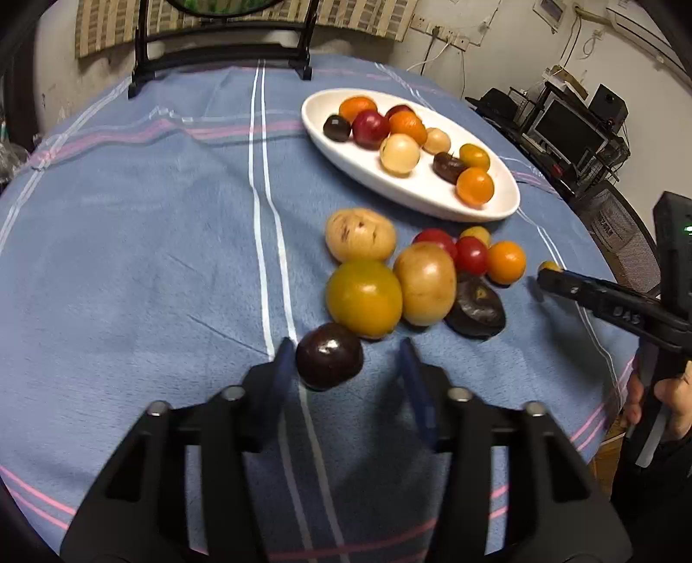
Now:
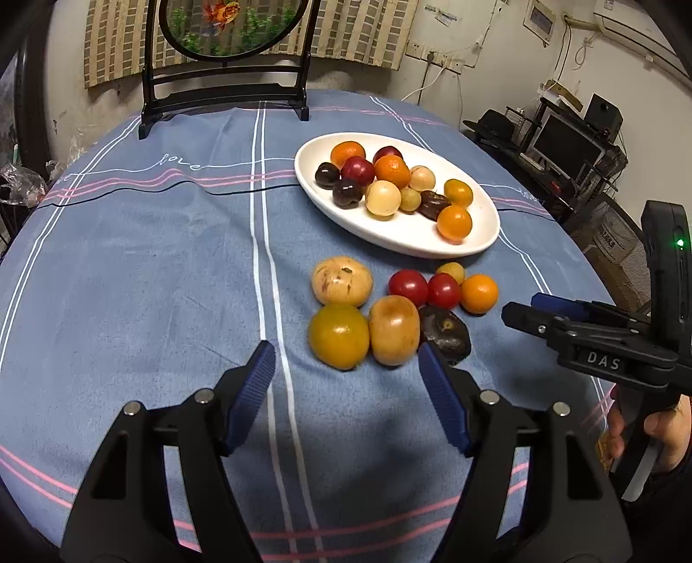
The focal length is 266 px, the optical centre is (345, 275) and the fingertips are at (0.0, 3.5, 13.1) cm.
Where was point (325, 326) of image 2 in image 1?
[348, 284]
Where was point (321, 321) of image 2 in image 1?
[343, 278]
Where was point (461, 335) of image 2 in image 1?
[496, 306]
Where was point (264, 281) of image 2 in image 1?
[267, 236]
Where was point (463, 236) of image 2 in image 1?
[485, 200]
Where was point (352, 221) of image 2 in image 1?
[369, 170]
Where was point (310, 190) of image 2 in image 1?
[320, 138]
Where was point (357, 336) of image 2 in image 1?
[390, 293]
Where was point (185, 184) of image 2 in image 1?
[176, 135]
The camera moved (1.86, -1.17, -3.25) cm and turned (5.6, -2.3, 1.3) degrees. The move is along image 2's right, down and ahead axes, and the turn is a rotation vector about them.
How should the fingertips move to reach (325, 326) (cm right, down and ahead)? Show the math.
Match in image 1: (348, 284)
Lens distortion: small
With the camera's turn undone = (348, 284) rotated by (-5.6, 2.3, -1.3) degrees = (359, 310)
Disparity in x = 359 - 325 = 34 px
Pixels from centre = 359 - 345 = 14 px
Depth = (focal length · move right - pixels from centre · move ahead) / disparity = (266 · 1.86 - 14 · (-3.25)) / 34 = (494.76 - (-45.5)) / 34 = 540.26 / 34 = 15.9 cm
Right of the camera = (x - centre x) · depth / focal length = (325 - 345) · 15.9 / 266 = -1.2 cm
Down from the camera = (y - centre y) · depth / focal length = (326 - 275) · 15.9 / 266 = 3.0 cm
Offset = (right, down, depth) - fingertips = (-1.2, 3.0, 15.9) - (0.0, 3.5, 13.1) = (-1.2, -0.5, 2.8) cm
Would closing now pinch that exact spot? no
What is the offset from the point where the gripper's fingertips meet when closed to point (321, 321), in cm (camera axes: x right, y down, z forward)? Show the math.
Match in image 1: (343, 278)
Lens distortion: small
With the camera's turn undone = (343, 278) rotated by (-5.6, 2.3, -1.3) degrees = (354, 304)
Disparity in x = 354 - 321 = 33 px
Pixels from centre = 354 - 345 = 9 px
Depth = (focal length · move right - pixels from centre · move ahead) / disparity = (266 · 1.86 - 9 · (-3.25)) / 33 = (494.76 - (-29.25)) / 33 = 524.01 / 33 = 15.9 cm
Right of the camera = (x - centre x) · depth / focal length = (321 - 345) · 15.9 / 266 = -1.4 cm
Down from the camera = (y - centre y) · depth / focal length = (321 - 275) · 15.9 / 266 = 2.7 cm
Offset = (right, down, depth) - fingertips = (-1.4, 2.7, 15.9) - (0.0, 3.5, 13.1) = (-1.4, -0.8, 2.8) cm
Would closing now pinch that exact spot? no
